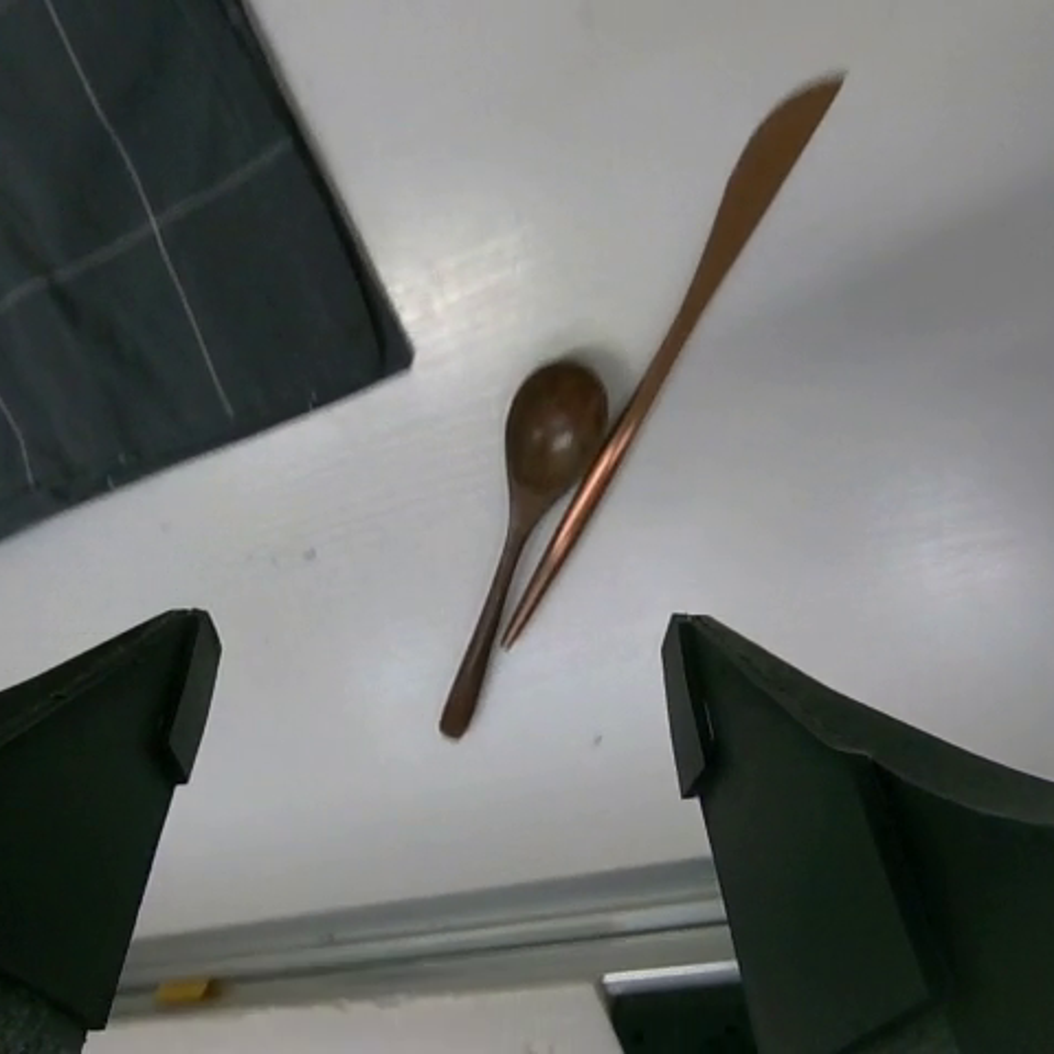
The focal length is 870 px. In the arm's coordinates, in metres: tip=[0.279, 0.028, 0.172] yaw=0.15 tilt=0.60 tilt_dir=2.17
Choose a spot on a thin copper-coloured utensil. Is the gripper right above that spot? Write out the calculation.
Thin copper-coloured utensil: pixel (785, 132)
Going straight down, the gripper lands at: (582, 440)
Offset right in the picture ≈ 0.053 m
Offset up in the picture ≈ 0.092 m
Picture right, in the arm's axes = (cos(yaw), sin(yaw)) = (cos(0.15), sin(0.15)) = (0.989, 0.149)
Picture up, in the arm's axes = (-sin(yaw), cos(yaw)) = (-0.149, 0.989)
Move = offset right × picture right + offset up × picture up = 0.053 × (0.989, 0.149) + 0.092 × (-0.149, 0.989) = (0.039, 0.099) m
Goal = tip + move = (0.279, 0.028) + (0.039, 0.099) = (0.318, 0.127) m
Distance to move = √(0.039² + 0.099²) = 0.106 m
Lined up (within 0.02 m)? 0.106 ≥ 0.02, so no
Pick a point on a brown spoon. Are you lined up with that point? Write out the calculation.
Brown spoon: pixel (554, 427)
Going straight down, the gripper lands at: (582, 440)
Offset right in the picture ≈ -0.008 m
Offset up in the picture ≈ 0.004 m
Picture right, in the arm's axes = (cos(yaw), sin(yaw)) = (cos(0.15), sin(0.15)) = (0.989, 0.149)
Picture up, in the arm's axes = (-sin(yaw), cos(yaw)) = (-0.149, 0.989)
Move = offset right × picture right + offset up × picture up = -0.008 × (0.989, 0.149) + 0.004 × (-0.149, 0.989) = (-0.009, 0.003) m
Goal = tip + move = (0.279, 0.028) + (-0.009, 0.003) = (0.270, 0.031) m
Distance to move = √((-0.009)² + 0.003²) = 0.009 m
Lined up (within 0.02 m)? 0.009 < 0.02, so yes
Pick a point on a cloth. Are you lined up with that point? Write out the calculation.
Cloth: pixel (165, 295)
Going straight down, the gripper lands at: (582, 440)
Offset right in the picture ≈ -0.153 m
Offset up in the picture ≈ 0.042 m
Picture right, in the arm's axes = (cos(yaw), sin(yaw)) = (cos(0.15), sin(0.15)) = (0.989, 0.149)
Picture up, in the arm's axes = (-sin(yaw), cos(yaw)) = (-0.149, 0.989)
Move = offset right × picture right + offset up × picture up = -0.153 × (0.989, 0.149) + 0.042 × (-0.149, 0.989) = (-0.158, 0.019) m
Goal = tip + move = (0.279, 0.028) + (-0.158, 0.019) = (0.121, 0.047) m
Distance to move = √((-0.158)² + 0.019²) = 0.159 m
Lined up (within 0.02 m)? 0.159 ≥ 0.02, so no
